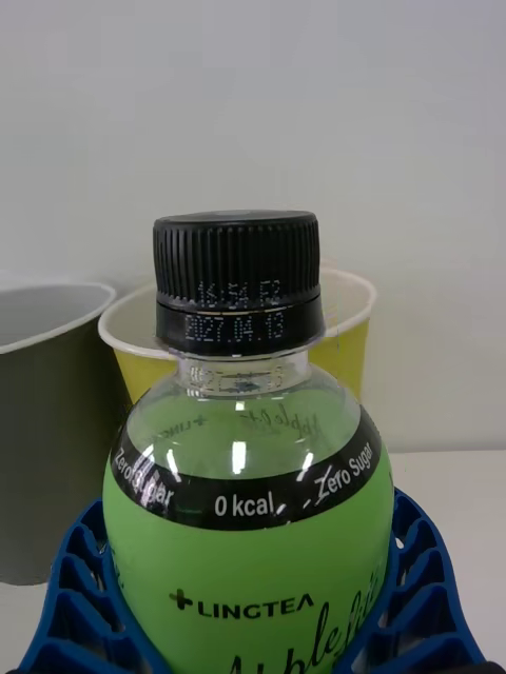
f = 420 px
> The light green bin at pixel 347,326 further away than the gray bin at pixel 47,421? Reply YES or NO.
NO
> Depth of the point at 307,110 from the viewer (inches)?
13.3
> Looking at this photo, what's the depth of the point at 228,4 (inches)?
12.2
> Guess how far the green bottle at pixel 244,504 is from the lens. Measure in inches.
3.1
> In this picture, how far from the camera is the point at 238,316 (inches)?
3.2
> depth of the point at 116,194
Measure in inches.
14.8
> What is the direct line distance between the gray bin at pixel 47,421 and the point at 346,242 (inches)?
11.6
